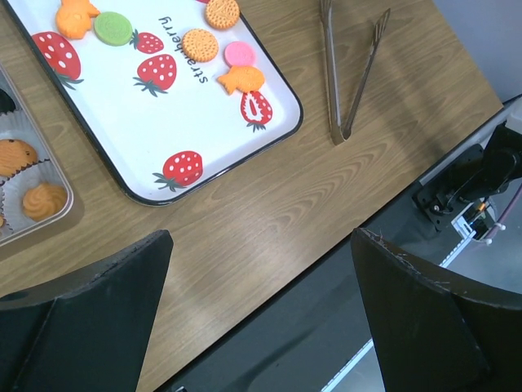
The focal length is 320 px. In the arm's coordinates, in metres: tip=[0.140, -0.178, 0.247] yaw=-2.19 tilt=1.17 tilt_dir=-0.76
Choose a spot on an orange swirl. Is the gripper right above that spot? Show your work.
Orange swirl: at (44, 200)
Going straight down, the gripper lands at: (196, 266)
Gap right in the picture ≈ -0.160 m
Gap up in the picture ≈ 0.060 m
Picture right, in the arm's axes = (cos(yaw), sin(yaw)) = (cos(-2.19), sin(-2.19)) = (-0.580, -0.814)
Picture up, in the arm's axes = (-sin(yaw), cos(yaw)) = (0.814, -0.580)
Move = gap right × picture right + gap up × picture up = -0.160 × (-0.580, -0.814) + 0.060 × (0.814, -0.580) = (0.142, 0.095) m
New position = tip + move = (0.140, -0.178) + (0.142, 0.095) = (0.282, -0.083) m
Length of the move = √(0.142² + 0.095²) = 0.171 m
Lined up (within 0.02 m)? 0.171 ≥ 0.02, so no
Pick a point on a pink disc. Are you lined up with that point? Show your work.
Pink disc: at (240, 55)
Going straight down, the gripper lands at: (196, 266)
Gap right in the picture ≈ 0.042 m
Gap up in the picture ≈ 0.290 m
Picture right, in the arm's axes = (cos(yaw), sin(yaw)) = (cos(-2.19), sin(-2.19)) = (-0.580, -0.814)
Picture up, in the arm's axes = (-sin(yaw), cos(yaw)) = (0.814, -0.580)
Move = gap right × picture right + gap up × picture up = 0.042 × (-0.580, -0.814) + 0.290 × (0.814, -0.580) = (0.212, -0.202) m
New position = tip + move = (0.140, -0.178) + (0.212, -0.202) = (0.352, -0.380) m
Length of the move = √(0.212² + (-0.202)²) = 0.293 m
Lined up (within 0.02 m)? 0.293 ≥ 0.02, so no
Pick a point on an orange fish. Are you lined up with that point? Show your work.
Orange fish: at (247, 79)
Going straight down, the gripper lands at: (196, 266)
Gap right in the picture ≈ 0.051 m
Gap up in the picture ≈ 0.247 m
Picture right, in the arm's axes = (cos(yaw), sin(yaw)) = (cos(-2.19), sin(-2.19)) = (-0.580, -0.814)
Picture up, in the arm's axes = (-sin(yaw), cos(yaw)) = (0.814, -0.580)
Move = gap right × picture right + gap up × picture up = 0.051 × (-0.580, -0.814) + 0.247 × (0.814, -0.580) = (0.171, -0.185) m
New position = tip + move = (0.140, -0.178) + (0.171, -0.185) = (0.311, -0.363) m
Length of the move = √(0.171² + (-0.185)²) = 0.252 m
Lined up (within 0.02 m)? 0.252 ≥ 0.02, so no
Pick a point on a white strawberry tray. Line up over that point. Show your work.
White strawberry tray: at (165, 126)
Going straight down, the gripper lands at: (196, 266)
Gap right in the picture ≈ -0.048 m
Gap up in the picture ≈ 0.169 m
Picture right, in the arm's axes = (cos(yaw), sin(yaw)) = (cos(-2.19), sin(-2.19)) = (-0.580, -0.814)
Picture up, in the arm's axes = (-sin(yaw), cos(yaw)) = (0.814, -0.580)
Move = gap right × picture right + gap up × picture up = -0.048 × (-0.580, -0.814) + 0.169 × (0.814, -0.580) = (0.165, -0.059) m
New position = tip + move = (0.140, -0.178) + (0.165, -0.059) = (0.305, -0.237) m
Length of the move = √(0.165² + (-0.059)²) = 0.175 m
Lined up before moving (within 0.02 m)? 0.175 ≥ 0.02, so no
